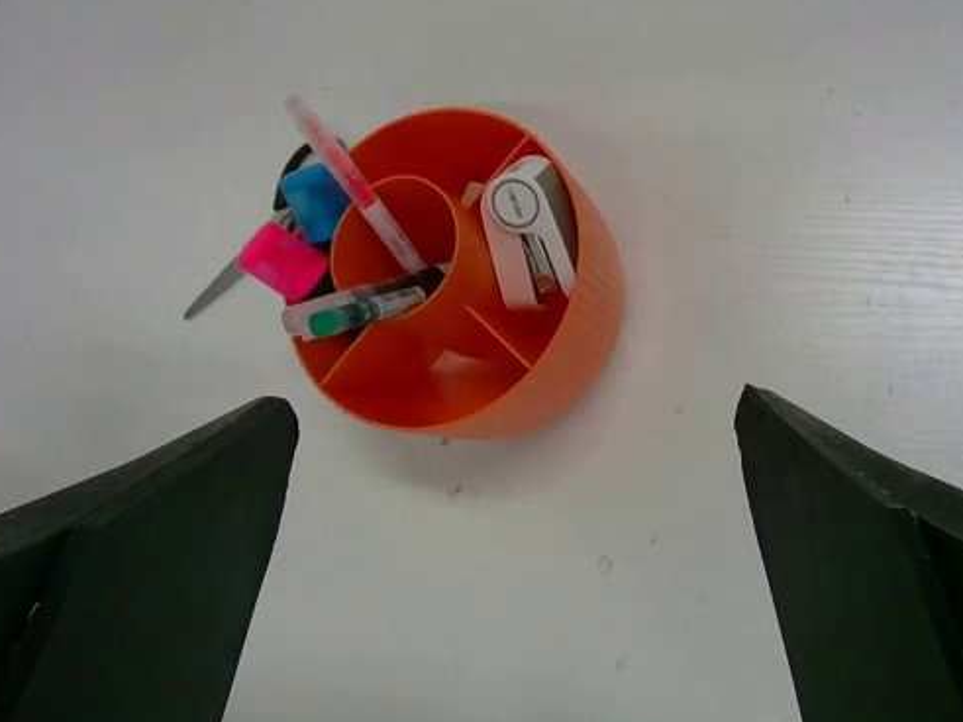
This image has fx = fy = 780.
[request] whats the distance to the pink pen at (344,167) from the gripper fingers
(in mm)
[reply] approx 193 mm
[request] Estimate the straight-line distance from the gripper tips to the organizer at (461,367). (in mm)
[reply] Distance is 231 mm.
